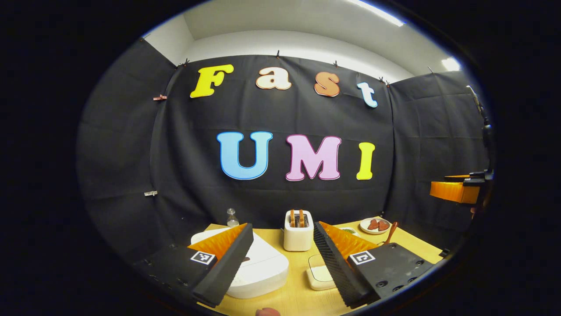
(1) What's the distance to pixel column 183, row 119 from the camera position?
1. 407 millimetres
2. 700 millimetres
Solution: 2
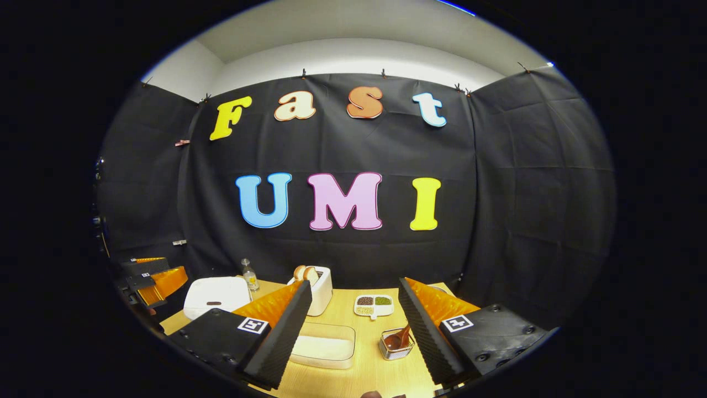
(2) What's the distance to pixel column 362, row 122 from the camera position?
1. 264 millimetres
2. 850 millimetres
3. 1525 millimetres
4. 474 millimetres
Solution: 2
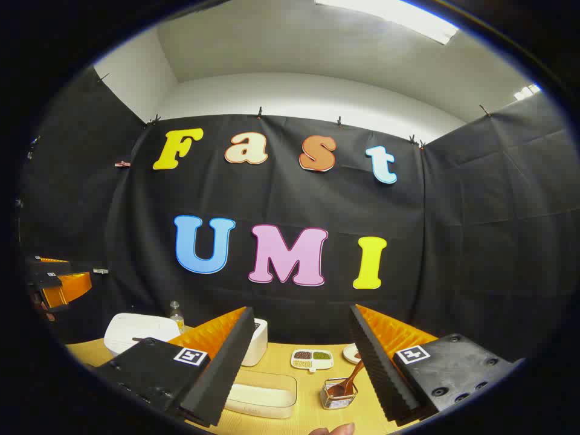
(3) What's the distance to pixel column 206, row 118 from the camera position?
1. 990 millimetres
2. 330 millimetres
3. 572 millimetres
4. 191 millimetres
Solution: 1
